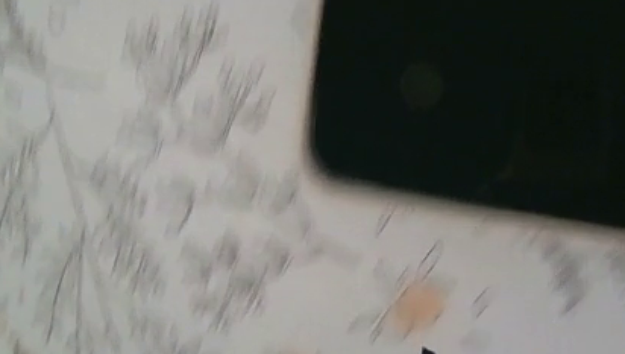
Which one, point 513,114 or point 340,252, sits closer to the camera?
point 513,114

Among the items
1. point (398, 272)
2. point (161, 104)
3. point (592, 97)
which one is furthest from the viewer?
point (161, 104)

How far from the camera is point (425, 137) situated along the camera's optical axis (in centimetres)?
18.6

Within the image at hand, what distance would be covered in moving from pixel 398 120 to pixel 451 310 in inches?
2.28

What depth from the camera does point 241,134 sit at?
20.6 centimetres

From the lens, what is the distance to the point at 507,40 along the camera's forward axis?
17.5 centimetres

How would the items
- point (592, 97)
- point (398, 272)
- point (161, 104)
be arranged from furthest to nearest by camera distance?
point (161, 104) > point (398, 272) > point (592, 97)

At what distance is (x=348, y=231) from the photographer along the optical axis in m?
0.197

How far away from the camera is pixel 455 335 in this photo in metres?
0.189

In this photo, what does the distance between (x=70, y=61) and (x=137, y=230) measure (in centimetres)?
5.8

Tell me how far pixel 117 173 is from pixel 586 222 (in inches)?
5.78

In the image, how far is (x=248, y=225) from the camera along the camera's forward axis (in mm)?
208

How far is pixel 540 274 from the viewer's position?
0.585 feet

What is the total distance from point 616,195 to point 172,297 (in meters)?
0.142

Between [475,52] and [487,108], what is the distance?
0.63 inches

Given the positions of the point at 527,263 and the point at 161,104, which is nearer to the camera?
the point at 527,263

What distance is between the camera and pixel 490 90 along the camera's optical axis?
178 millimetres

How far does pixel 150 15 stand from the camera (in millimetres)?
212

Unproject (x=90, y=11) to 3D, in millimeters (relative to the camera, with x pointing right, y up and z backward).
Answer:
(-69, 53, -219)

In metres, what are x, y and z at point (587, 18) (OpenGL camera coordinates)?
(0.074, 0.043, -0.167)

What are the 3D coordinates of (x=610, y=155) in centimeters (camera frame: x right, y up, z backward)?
(8.2, 0.6, -16.8)

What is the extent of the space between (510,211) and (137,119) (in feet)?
0.395
